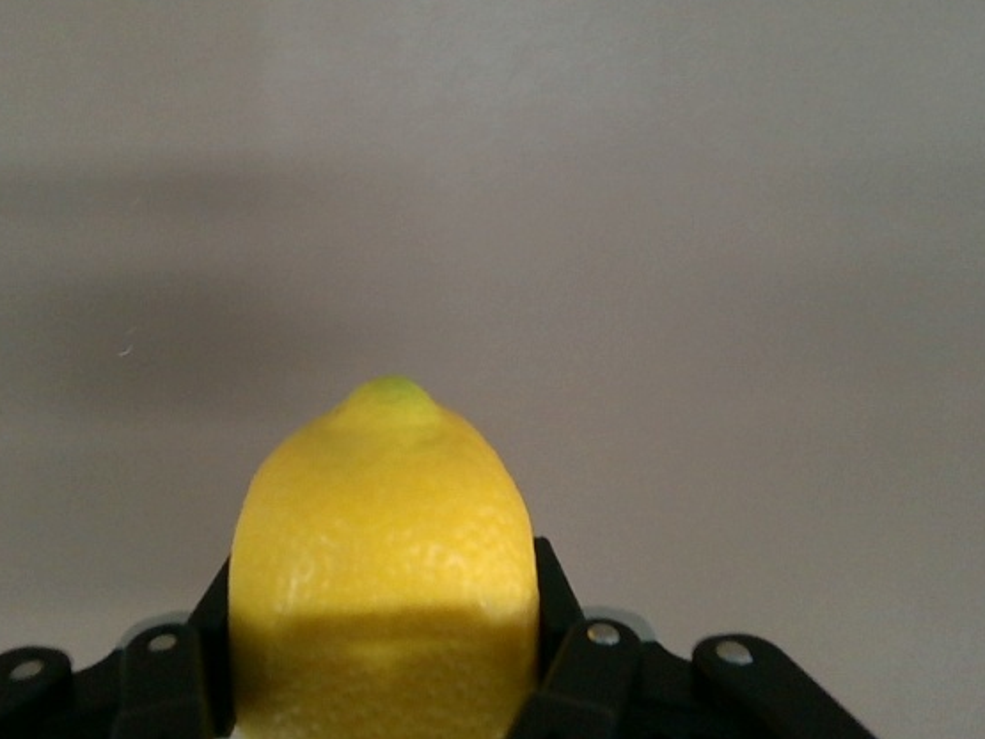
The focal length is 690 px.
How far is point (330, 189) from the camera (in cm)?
42.5
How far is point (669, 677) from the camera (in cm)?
10.8
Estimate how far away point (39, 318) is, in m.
0.427
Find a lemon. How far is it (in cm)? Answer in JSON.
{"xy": [386, 576], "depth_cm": 11.6}
